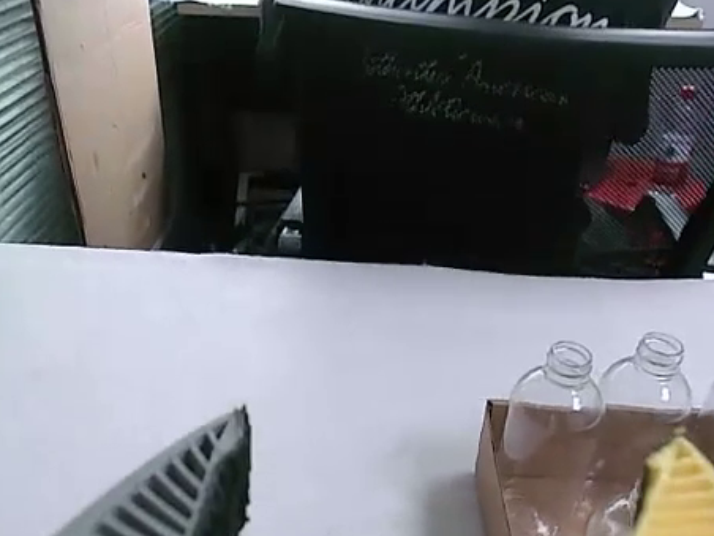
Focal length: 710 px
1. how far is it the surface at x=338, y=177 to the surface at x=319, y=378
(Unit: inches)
12.7 inches
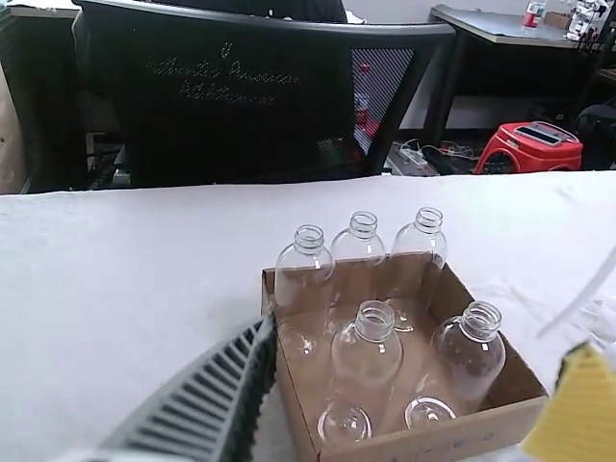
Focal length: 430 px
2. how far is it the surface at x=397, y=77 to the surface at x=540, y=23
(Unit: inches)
80.3 inches
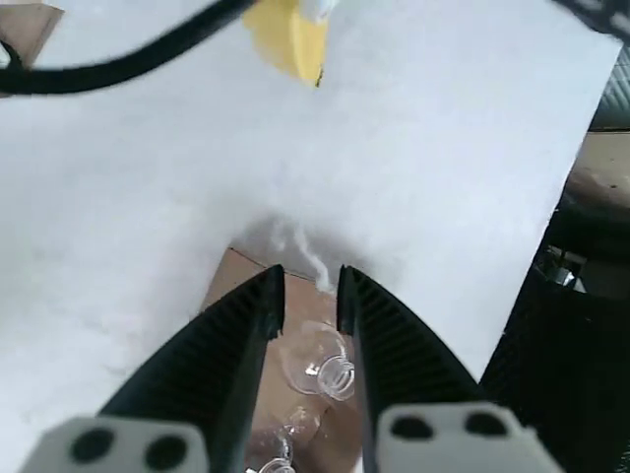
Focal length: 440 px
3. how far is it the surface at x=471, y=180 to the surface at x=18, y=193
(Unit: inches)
14.1 inches
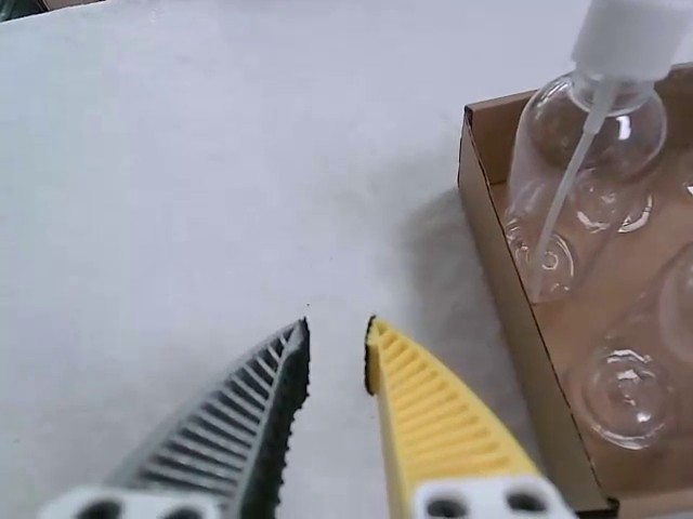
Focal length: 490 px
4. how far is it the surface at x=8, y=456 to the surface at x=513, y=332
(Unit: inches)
9.8 inches
